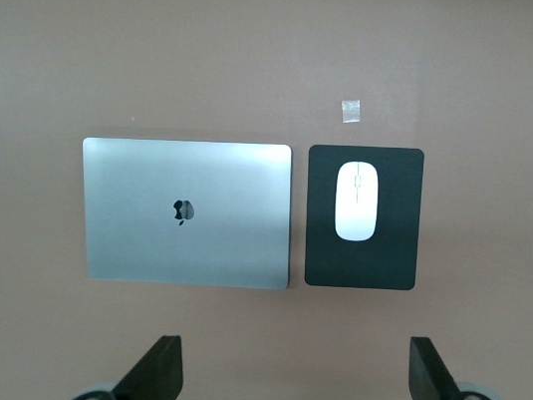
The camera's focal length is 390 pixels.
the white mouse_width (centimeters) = 5.9
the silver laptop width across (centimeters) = 20.7
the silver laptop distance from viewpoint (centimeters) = 55.8
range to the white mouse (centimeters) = 55.5
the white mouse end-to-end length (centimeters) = 11.4
